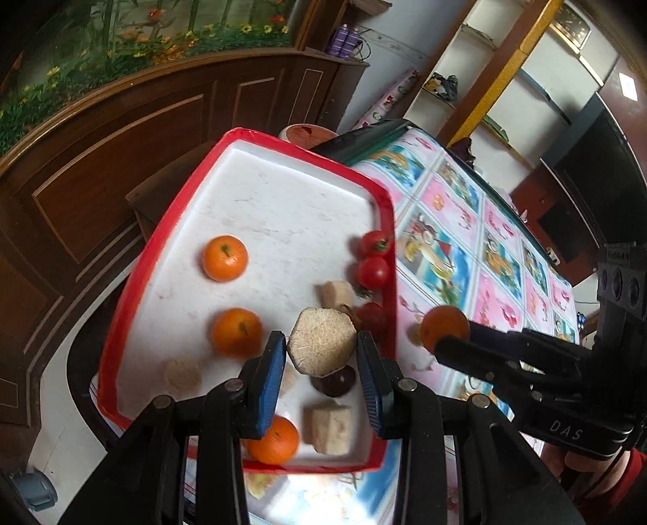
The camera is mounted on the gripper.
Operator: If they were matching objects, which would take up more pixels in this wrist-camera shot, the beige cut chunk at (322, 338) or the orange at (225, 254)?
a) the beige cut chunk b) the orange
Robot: a
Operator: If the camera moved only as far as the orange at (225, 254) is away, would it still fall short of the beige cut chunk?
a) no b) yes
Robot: a
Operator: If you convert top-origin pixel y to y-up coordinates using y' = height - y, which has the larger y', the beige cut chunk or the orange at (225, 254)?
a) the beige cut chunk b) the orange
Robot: b
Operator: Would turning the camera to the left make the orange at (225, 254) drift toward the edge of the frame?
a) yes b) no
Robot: b
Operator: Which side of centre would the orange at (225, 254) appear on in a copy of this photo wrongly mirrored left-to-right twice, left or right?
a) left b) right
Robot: a
